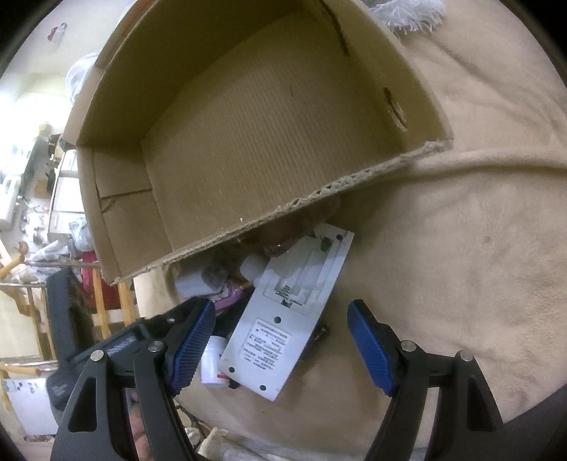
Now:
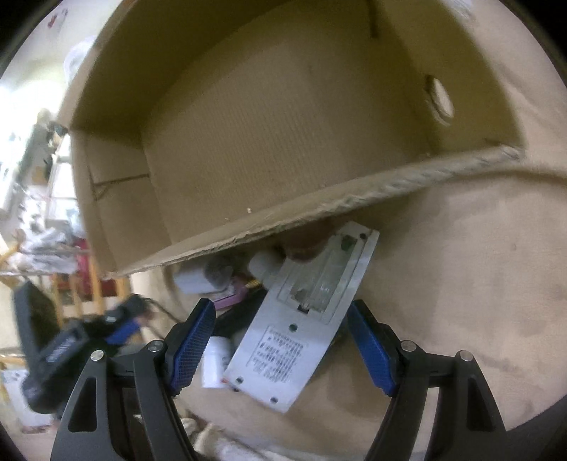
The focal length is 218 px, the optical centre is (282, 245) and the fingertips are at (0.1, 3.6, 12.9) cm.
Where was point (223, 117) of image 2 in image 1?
[215, 135]
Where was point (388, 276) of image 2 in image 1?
[366, 273]
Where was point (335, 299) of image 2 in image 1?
[315, 293]
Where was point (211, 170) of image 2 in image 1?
[204, 183]
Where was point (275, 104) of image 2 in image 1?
[261, 123]
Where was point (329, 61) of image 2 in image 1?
[307, 82]
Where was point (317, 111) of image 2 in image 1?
[298, 129]
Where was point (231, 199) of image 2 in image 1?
[223, 209]
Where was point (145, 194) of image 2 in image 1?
[147, 207]
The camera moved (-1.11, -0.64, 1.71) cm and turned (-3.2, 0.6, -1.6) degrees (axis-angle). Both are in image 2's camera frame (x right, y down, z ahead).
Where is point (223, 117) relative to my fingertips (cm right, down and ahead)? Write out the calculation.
Match in image 1: (215, 135)
Lens distortion: too large to triangulate
Depth by eye ~ 16.0 cm
Right of the camera ~ -5.1 cm
Down from the camera ~ -11.1 cm
Offset = (right, down, depth) - fingertips = (-5.1, -11.1, 16.0) - (0.1, 3.6, 12.9) = (-5.2, -14.7, 3.1) cm
Is that point where the fingertips would close? no
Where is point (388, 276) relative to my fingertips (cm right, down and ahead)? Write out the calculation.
Match in image 1: (366, 273)
Lens distortion: too large to triangulate
Depth by eye ~ 11.8 cm
Right of the camera ~ 6.4 cm
Down from the camera ~ 1.8 cm
Offset = (right, down, depth) - fingertips = (6.4, 1.8, 11.8) - (0.1, 3.6, 12.9) = (6.3, -1.8, -1.1) cm
Is that point where the fingertips would close? no
